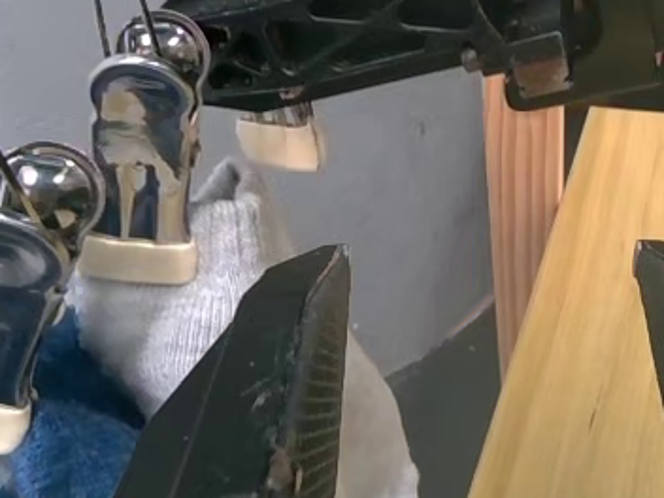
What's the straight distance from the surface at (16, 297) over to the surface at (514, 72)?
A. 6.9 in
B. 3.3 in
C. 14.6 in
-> B.
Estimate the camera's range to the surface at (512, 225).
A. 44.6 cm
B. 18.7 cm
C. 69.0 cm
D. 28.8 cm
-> A.
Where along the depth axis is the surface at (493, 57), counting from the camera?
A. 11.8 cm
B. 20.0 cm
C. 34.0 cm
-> A.
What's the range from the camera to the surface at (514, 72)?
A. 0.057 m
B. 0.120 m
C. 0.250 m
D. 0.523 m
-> B.
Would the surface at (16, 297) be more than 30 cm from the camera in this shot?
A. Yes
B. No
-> B.
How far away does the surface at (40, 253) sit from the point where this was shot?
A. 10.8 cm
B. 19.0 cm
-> A.
